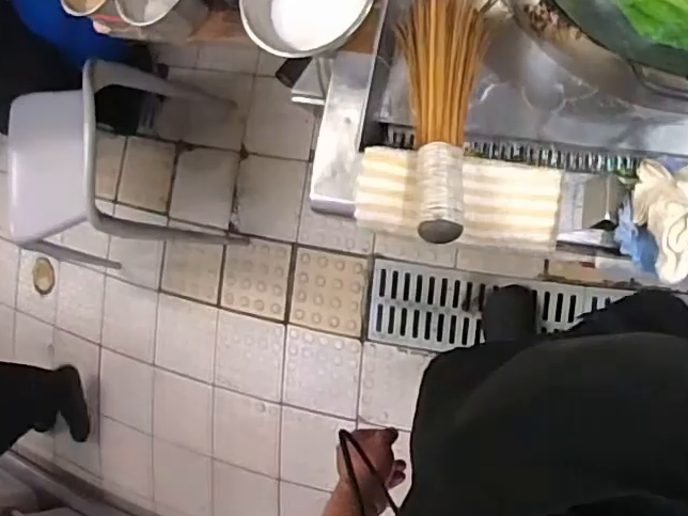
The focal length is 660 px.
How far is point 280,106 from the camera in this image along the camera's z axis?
5.393ft

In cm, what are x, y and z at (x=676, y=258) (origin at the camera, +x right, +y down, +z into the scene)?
(32.0, 0.7, 58.5)

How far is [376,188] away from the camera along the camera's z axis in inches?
29.53

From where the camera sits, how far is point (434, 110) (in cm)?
70.0

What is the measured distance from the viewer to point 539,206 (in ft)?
2.243

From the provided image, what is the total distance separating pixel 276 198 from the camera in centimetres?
168.5

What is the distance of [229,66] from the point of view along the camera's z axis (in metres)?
1.682

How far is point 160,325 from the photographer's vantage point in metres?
1.794

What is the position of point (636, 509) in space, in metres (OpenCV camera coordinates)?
(0.109, 0.109, 0.242)

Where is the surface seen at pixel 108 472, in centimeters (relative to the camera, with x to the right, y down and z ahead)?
(-77.8, 66.1, 187.7)

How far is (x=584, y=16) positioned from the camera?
1.965ft

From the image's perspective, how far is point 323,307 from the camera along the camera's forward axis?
163.6cm
